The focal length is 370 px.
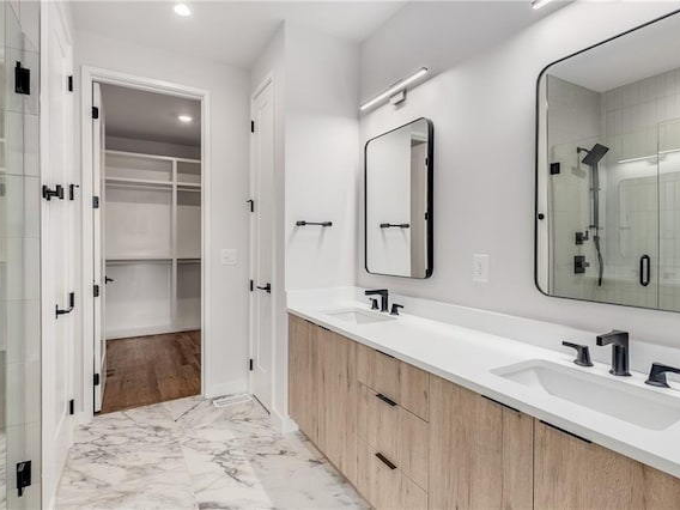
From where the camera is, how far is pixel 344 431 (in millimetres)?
1872

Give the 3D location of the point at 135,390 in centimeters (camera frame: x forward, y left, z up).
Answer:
(309, 172, -114)

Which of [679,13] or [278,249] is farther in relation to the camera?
[278,249]

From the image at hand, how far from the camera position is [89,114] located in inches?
101

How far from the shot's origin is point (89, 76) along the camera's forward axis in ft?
8.43

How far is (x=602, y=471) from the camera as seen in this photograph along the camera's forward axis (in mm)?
868

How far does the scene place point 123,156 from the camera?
449 centimetres

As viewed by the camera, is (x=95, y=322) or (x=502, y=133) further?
(x=95, y=322)

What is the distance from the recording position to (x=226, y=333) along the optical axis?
10.1ft

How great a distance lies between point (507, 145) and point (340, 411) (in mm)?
1502

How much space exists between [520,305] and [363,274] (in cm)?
122

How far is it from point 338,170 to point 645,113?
1.74m

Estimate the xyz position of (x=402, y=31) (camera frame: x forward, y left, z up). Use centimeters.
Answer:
(230, -38, 137)

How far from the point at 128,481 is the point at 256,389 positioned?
3.78 ft

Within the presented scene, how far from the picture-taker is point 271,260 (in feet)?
8.77

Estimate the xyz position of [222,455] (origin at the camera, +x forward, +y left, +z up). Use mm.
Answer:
(2210, 706, -1197)

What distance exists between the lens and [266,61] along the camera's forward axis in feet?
9.09

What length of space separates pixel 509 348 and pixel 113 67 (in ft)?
10.2

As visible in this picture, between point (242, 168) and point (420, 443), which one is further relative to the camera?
point (242, 168)

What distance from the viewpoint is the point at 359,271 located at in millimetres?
2744

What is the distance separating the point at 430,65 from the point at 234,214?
1851 mm

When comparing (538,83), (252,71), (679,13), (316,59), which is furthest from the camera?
(252,71)

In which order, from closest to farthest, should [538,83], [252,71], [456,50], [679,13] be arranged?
[679,13] → [538,83] → [456,50] → [252,71]
